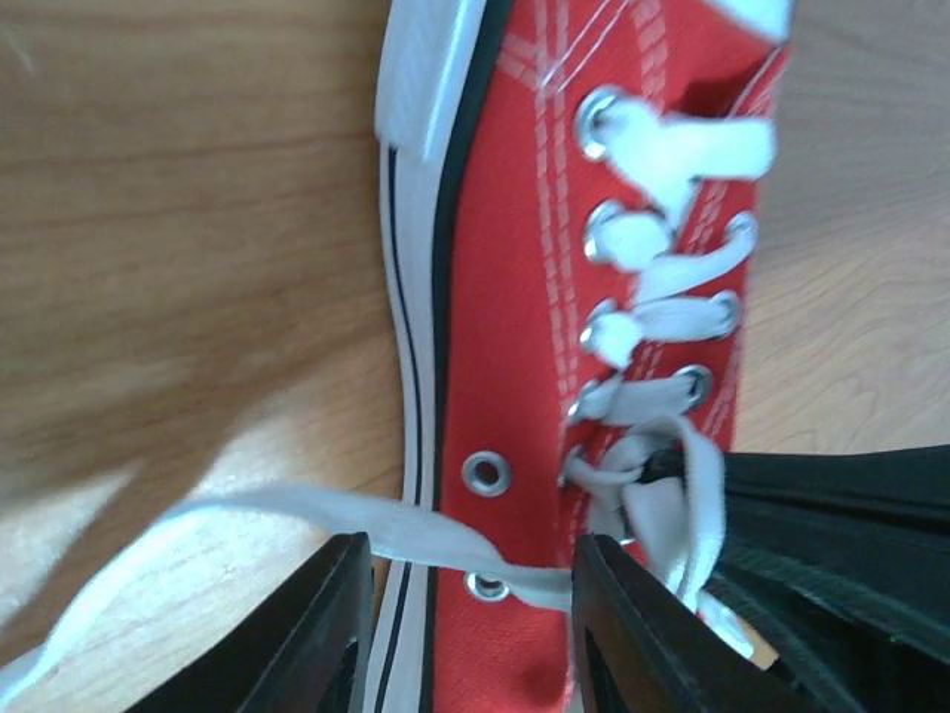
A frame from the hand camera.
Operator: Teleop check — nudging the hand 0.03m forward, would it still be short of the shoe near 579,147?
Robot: No.
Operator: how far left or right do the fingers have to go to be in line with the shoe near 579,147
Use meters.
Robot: 0.015m to the right.
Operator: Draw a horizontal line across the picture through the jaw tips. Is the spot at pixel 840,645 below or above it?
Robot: Below.
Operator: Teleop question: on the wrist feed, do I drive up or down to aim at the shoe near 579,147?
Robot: Up.
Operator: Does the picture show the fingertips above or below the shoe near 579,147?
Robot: Below.
